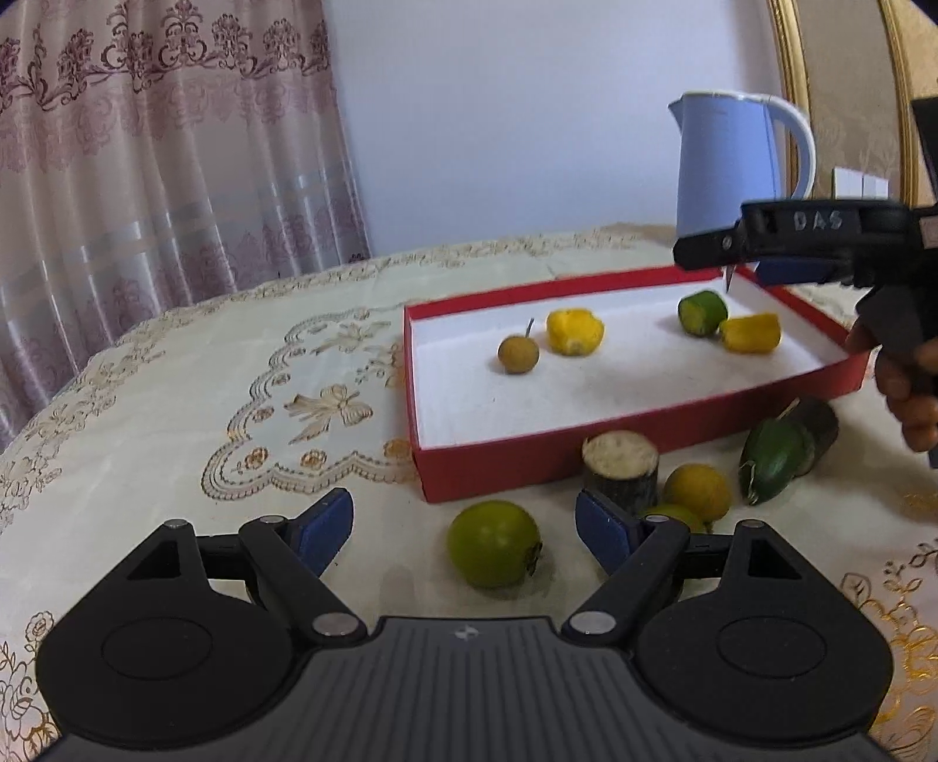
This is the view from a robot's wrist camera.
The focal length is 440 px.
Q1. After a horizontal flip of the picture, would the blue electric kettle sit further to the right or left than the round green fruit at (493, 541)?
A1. Left.

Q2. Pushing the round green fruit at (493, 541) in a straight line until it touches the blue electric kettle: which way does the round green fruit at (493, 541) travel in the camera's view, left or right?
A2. Right.

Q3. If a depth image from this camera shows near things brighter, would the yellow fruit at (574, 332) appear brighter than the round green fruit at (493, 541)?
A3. No.

